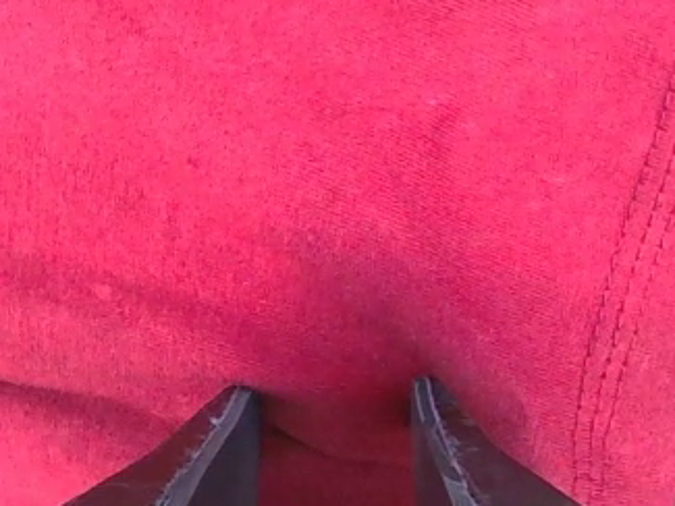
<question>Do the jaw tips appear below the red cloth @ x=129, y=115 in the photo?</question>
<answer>Yes.</answer>
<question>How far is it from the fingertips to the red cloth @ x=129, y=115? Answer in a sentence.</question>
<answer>The red cloth is located 2.4 in from the end effector's fingertips.</answer>
